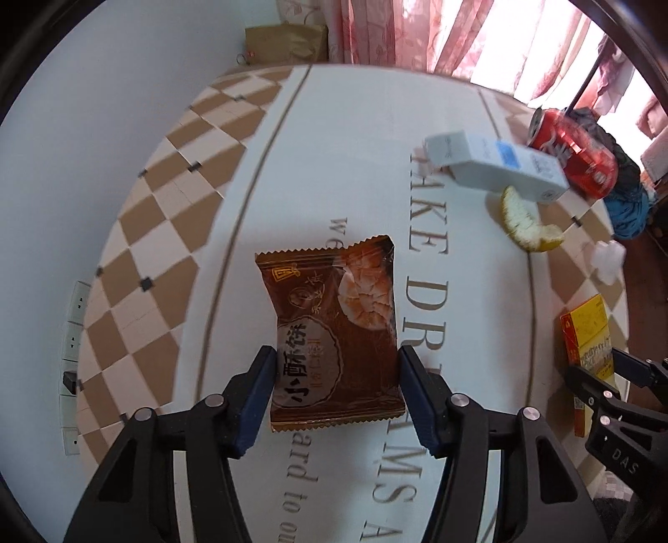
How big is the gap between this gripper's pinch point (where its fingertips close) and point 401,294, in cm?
5.5

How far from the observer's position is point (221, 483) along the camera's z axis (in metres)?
0.041

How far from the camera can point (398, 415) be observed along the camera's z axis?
9.9 centimetres

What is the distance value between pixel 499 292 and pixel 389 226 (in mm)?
90

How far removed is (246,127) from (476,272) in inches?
9.75

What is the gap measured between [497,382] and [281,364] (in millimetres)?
135

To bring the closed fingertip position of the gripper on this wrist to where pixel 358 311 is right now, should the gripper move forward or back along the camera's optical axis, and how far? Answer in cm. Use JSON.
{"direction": "back", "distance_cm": 2.4}

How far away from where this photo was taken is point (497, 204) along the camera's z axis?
17.2cm

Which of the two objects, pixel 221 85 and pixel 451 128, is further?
pixel 221 85

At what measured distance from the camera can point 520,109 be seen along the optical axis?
0.219 metres

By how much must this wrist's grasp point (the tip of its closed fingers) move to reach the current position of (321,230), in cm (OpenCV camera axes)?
(-1.0, -7.1, 4.2)

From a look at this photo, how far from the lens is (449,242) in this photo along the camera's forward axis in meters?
0.164

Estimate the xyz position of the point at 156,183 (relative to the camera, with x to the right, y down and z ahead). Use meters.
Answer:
(-0.187, -0.104, 0.205)

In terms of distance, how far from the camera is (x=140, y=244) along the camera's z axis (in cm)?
18.3

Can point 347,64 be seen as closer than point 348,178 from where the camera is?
No

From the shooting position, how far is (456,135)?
15.9 centimetres

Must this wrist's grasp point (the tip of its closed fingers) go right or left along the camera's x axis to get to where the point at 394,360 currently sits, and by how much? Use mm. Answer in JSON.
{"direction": "right", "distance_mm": 25}

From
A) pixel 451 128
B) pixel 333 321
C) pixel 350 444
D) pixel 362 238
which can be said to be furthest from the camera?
pixel 451 128

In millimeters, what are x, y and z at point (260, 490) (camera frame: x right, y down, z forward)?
(-49, 135, 122)

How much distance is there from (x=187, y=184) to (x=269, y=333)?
0.163m

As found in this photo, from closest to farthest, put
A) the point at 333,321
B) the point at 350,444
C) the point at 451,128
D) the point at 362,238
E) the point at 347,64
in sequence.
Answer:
1. the point at 333,321
2. the point at 350,444
3. the point at 362,238
4. the point at 451,128
5. the point at 347,64

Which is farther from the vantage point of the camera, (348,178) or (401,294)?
(348,178)

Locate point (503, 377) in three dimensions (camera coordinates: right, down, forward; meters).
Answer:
(0.111, 0.062, 0.134)

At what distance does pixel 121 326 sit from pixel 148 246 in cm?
7.5

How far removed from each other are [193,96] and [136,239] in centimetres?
24.3

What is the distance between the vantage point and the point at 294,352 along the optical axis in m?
0.107

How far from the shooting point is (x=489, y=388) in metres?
0.133
